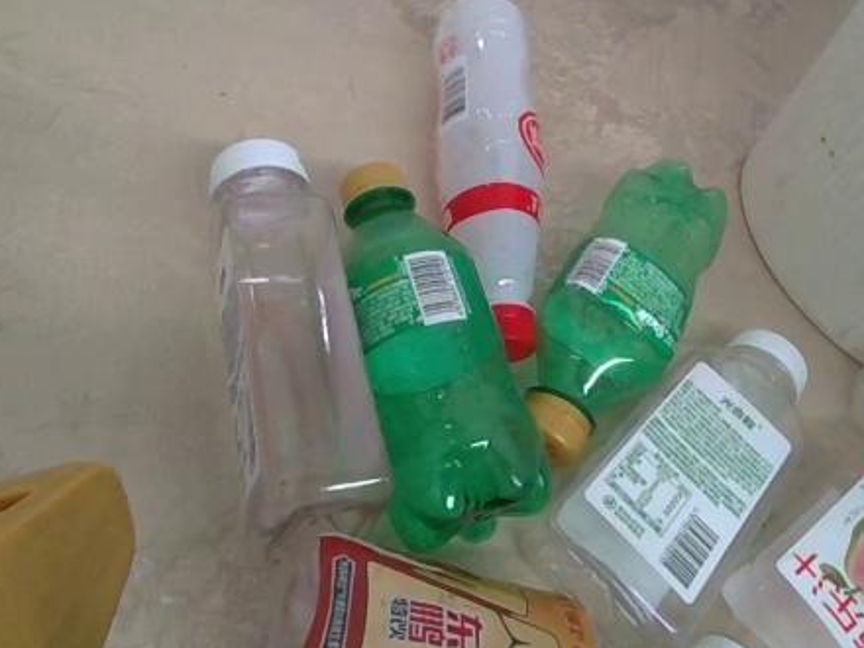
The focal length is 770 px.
Q: Please say if the green bottle at pixel (458, 427) is on the left or right of the tool.
A: left
Q: How far forward must the end effector still travel before its fingertips come level with the green bottle at pixel (458, 427) in centimetres?
A: 13.5 cm
Q: How far do the arm's fingertips sit from the white red-capped bottle at pixel (489, 148) in centimetres?
A: 28.4 cm
Q: side-to-side offset of the red label at pixel (486, 197) from fingertips
Report lengths in centimetres.
A: left by 0.8 cm
Q: What's the forward offset of the red label at pixel (486, 197) from the fingertips along the tool axis in centimetres?
A: 25.5 cm
